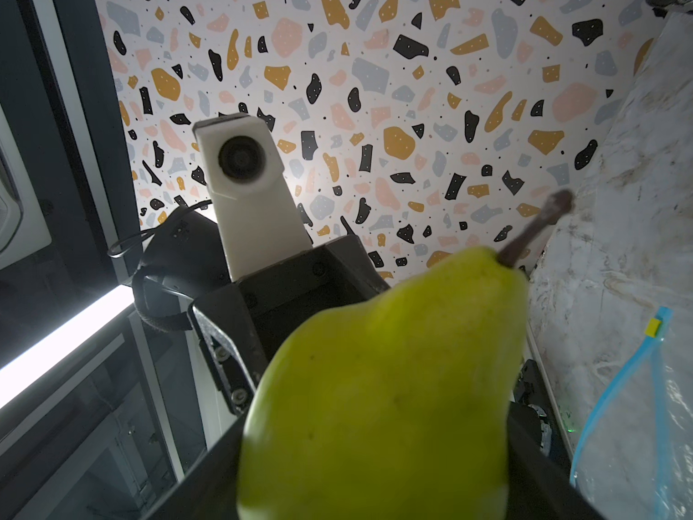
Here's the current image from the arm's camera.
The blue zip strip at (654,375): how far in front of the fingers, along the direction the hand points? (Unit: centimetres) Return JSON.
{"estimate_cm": 13.8}

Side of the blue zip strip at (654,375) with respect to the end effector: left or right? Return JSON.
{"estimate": "right"}

